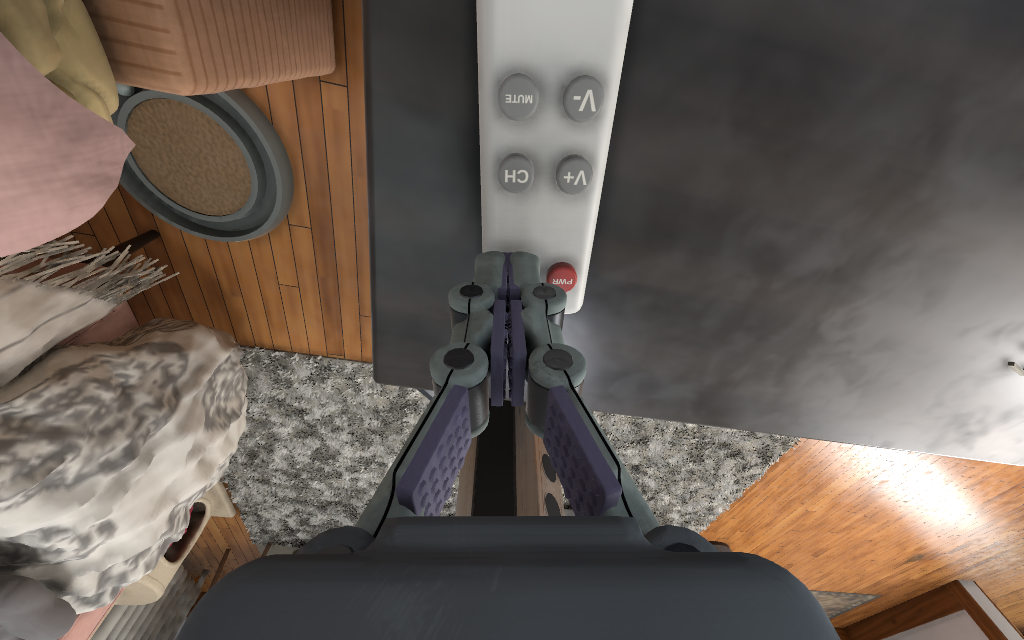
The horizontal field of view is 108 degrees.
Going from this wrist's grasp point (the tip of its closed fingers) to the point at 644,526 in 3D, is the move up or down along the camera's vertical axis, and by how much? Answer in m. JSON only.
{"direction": "down", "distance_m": 0.047}

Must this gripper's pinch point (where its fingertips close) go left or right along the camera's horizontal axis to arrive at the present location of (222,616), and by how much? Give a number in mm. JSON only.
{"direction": "left", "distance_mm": 30}

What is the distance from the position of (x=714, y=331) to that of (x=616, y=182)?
4.37 inches

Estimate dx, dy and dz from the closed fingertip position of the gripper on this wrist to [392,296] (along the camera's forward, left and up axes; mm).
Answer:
(60, 62, 4)

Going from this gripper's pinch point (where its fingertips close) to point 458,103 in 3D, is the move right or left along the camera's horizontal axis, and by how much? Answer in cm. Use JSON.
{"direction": "left", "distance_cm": 1.9}

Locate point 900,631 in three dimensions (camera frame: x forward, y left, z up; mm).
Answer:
(2778, -2907, -2331)

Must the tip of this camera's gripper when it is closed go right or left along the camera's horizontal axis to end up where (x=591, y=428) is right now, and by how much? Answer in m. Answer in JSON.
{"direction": "right", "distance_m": 0.019}

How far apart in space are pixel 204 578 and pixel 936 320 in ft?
11.065

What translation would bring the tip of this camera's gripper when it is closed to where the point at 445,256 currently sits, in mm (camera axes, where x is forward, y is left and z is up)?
(46, 31, 23)

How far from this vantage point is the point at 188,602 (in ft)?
7.034

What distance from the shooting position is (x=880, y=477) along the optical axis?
1.754m

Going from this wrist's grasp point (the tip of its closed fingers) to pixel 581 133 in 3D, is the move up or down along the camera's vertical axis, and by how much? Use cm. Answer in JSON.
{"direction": "up", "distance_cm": 5.9}

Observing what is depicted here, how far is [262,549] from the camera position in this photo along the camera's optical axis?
212.6cm

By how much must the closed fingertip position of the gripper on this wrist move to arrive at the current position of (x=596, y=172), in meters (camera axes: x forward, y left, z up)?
(0.004, -0.034, 0.049)

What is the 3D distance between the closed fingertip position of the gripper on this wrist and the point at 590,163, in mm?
60

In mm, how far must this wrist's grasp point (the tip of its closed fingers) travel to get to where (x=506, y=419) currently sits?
767

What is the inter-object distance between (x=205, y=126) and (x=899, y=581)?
171.25 inches

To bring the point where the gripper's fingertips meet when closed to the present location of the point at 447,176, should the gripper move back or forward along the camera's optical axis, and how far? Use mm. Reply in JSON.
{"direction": "forward", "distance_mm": 23}

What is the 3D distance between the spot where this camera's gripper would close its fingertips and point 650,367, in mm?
134

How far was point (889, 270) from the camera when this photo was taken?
0.633ft
